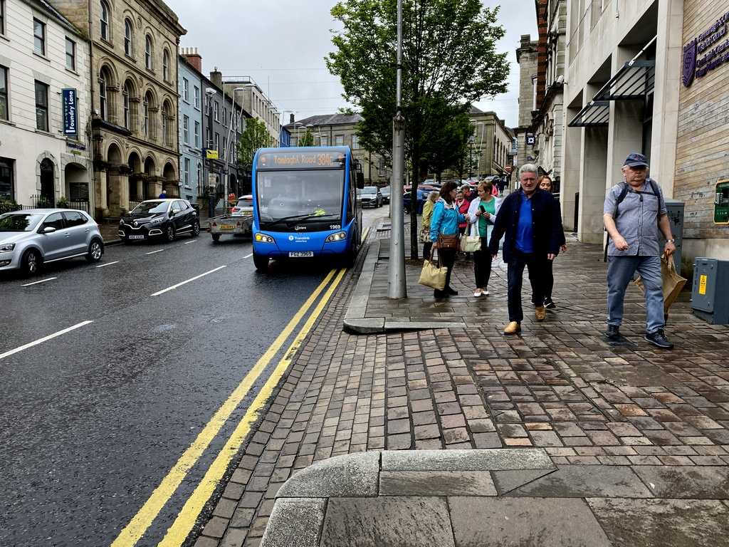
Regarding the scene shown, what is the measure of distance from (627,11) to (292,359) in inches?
493

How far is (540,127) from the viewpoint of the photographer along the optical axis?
39.3 m

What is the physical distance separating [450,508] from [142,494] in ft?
5.96

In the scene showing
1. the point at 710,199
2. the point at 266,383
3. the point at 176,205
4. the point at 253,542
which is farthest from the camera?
the point at 176,205

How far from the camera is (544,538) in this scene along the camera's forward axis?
2662 millimetres

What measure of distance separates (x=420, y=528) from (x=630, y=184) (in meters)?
4.69

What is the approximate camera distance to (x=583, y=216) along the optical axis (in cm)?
1894

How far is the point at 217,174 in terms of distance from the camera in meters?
54.8

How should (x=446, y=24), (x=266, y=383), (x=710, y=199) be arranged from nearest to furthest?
1. (x=266, y=383)
2. (x=710, y=199)
3. (x=446, y=24)

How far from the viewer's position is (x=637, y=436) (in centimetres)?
374

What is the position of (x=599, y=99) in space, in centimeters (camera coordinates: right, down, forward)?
(570, -423, 1442)

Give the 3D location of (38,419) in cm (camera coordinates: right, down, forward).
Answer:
(-258, 115, 470)

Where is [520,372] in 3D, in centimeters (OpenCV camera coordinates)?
(133, 84, 507)

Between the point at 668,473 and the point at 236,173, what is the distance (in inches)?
2438

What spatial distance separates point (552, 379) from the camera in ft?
16.0

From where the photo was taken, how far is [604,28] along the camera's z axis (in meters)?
16.7

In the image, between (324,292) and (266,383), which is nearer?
(266,383)

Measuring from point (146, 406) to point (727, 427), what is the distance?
434 centimetres

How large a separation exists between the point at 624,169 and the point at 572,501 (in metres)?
4.29

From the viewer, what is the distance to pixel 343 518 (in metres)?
2.87

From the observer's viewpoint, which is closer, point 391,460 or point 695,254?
point 391,460

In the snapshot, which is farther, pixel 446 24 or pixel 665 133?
pixel 446 24

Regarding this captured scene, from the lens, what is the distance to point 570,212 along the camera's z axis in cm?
2269
